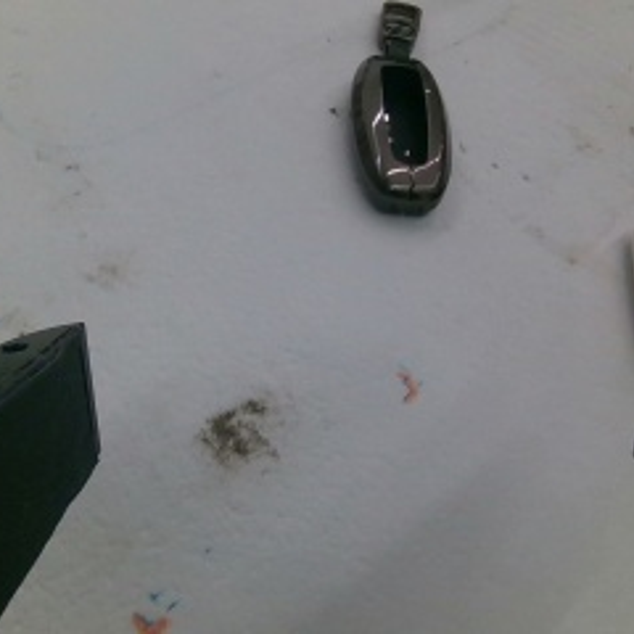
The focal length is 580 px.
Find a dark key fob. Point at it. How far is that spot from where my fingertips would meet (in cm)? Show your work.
Where the fingertips would meet: at (358, 355), depth ≈ 11.4 cm
Dark key fob: at (400, 122), depth ≈ 23.0 cm
Forward = object depth − fingertip depth = 23.0 − 11.4 = 11.6 cm
Right of the fingertips ≈ 2.7 cm
Down from the fingertips ≈ -8.5 cm
Distance = √(forward² + right² + down²) = √(11.6² + 2.7² + (-8.5)²) = 14.6 cm
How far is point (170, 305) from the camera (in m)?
0.19
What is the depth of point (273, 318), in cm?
19.3
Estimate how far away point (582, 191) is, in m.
0.24
